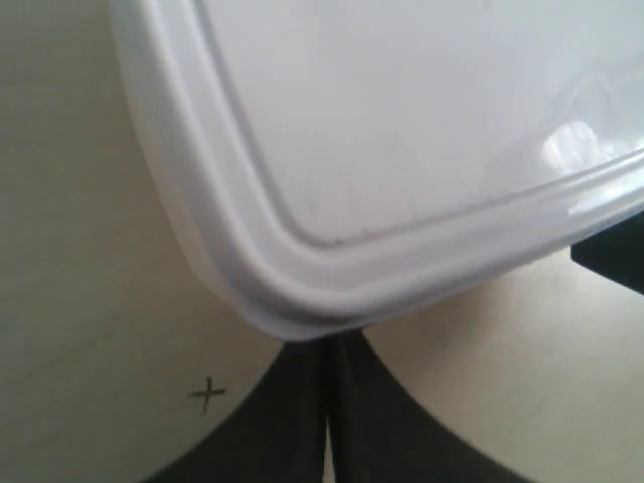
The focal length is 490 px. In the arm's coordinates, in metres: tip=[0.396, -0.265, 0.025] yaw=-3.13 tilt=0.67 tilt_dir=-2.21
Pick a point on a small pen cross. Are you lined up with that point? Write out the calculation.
Small pen cross: at (208, 392)
Spot straight below the gripper: (267, 338)
Error right in the picture ~ -0.018 m
Error up in the picture ~ -0.015 m
Picture right, in the arm's axes = (cos(yaw), sin(yaw)) = (cos(-3.13), sin(-3.13)) = (-1.000, -0.012)
Picture up, in the arm's axes = (-sin(yaw), cos(yaw)) = (0.012, -1.000)
Move = error right * picture right + error up * picture up = -0.018 * (-1.000, -0.012) + (-0.015) * (0.012, -1.000) = (0.018, 0.015) m
New position = tip + move = (0.396, -0.265) + (0.018, 0.015) = (0.414, -0.250) m
Distance to move = sqrt(0.018**2 + 0.015**2) = 0.023 m
Lined up (within 0.02 m)? 0.023 >= 0.02, so no
